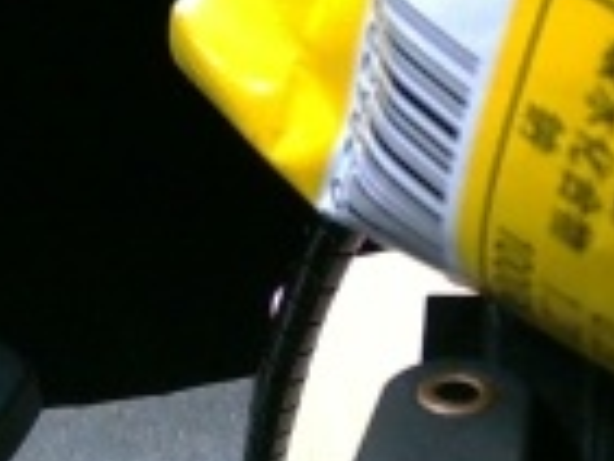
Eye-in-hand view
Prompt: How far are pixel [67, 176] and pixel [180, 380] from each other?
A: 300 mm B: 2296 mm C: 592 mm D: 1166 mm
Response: A

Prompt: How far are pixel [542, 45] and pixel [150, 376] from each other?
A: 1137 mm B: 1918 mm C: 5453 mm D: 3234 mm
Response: A

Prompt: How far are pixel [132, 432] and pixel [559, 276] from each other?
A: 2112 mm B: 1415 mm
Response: B

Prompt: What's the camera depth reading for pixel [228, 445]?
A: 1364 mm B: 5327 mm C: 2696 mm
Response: A

